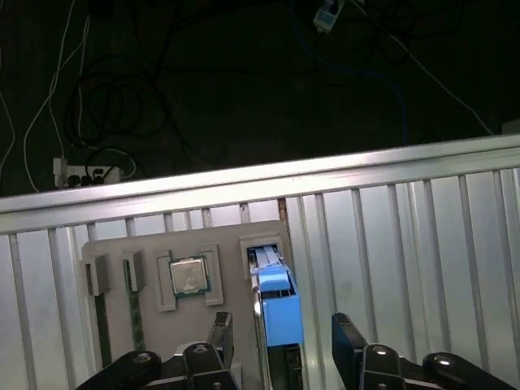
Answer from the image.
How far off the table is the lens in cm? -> 33.8
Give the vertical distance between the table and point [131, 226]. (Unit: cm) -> 0.0
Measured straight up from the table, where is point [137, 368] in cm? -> 24.0
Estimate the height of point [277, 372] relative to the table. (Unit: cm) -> 15.5
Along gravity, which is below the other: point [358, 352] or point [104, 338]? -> point [104, 338]
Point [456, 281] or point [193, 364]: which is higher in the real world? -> point [193, 364]
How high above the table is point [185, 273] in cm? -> 2.1
